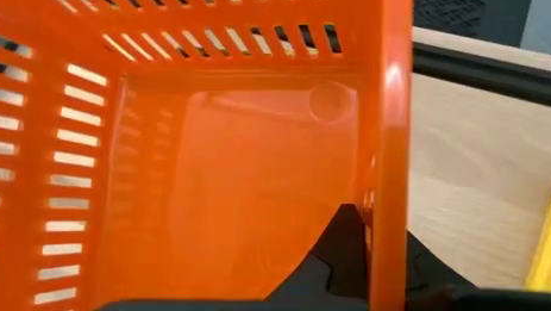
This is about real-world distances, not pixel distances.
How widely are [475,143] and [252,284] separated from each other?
197 millimetres

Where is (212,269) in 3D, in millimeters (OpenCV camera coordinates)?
(-21, 39, 133)

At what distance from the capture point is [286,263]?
127mm

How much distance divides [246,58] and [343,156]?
48 millimetres

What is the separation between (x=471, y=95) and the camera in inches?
10.27

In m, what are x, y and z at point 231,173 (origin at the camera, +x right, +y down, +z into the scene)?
(-0.015, 0.006, 0.137)

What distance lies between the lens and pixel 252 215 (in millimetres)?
134

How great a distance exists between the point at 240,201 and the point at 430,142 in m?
0.177

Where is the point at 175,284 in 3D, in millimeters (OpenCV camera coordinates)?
(-33, 44, 134)

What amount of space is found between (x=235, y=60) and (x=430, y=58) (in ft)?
0.732

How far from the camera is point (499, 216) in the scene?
0.236m

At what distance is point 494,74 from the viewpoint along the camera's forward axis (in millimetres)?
280

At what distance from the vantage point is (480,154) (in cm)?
25.0

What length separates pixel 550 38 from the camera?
3.579 feet

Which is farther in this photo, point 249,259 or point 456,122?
point 456,122

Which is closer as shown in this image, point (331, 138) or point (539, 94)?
point (331, 138)

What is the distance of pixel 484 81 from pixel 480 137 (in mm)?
55

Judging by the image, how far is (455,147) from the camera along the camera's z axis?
0.256 meters

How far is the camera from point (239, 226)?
134 millimetres

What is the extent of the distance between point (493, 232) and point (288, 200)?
6.84 inches

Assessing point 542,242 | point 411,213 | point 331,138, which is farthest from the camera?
point 411,213

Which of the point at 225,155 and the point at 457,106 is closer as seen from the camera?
the point at 225,155

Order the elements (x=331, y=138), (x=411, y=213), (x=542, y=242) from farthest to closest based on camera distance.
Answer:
(x=411, y=213) > (x=542, y=242) > (x=331, y=138)
